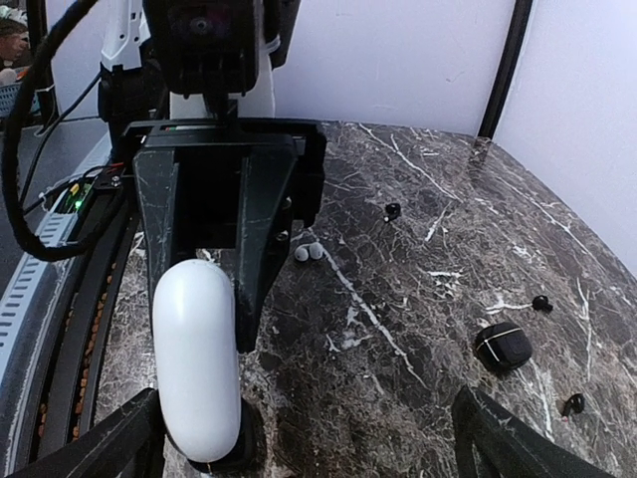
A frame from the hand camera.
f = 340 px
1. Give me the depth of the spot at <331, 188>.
43.8cm
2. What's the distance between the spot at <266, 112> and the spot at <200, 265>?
9.5cm
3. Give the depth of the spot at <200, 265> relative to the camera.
9.8cm
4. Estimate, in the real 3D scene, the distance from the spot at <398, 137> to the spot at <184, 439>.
63.0cm
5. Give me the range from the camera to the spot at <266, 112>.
16.0cm
